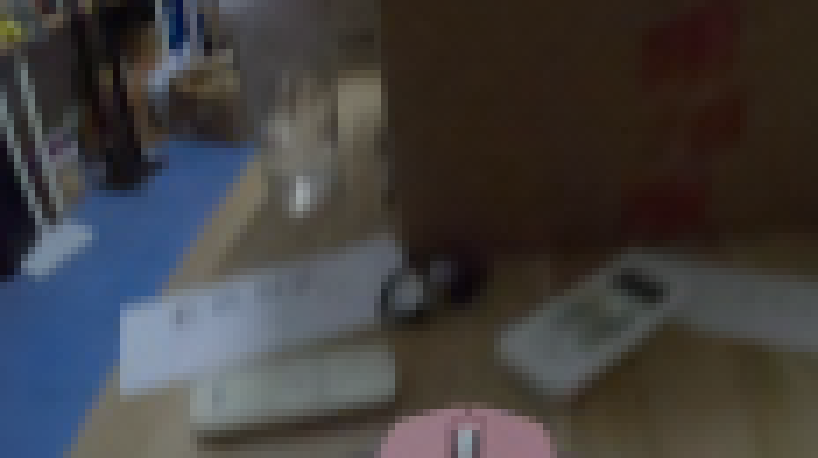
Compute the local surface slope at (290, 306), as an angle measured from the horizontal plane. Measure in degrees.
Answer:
1
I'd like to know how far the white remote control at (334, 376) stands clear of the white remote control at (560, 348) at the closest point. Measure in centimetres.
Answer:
5.8
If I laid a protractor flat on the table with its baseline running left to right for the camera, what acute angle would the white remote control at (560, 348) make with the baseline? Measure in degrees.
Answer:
36
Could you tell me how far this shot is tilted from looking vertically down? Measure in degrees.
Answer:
58
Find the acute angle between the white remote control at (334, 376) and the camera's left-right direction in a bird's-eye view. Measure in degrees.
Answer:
10
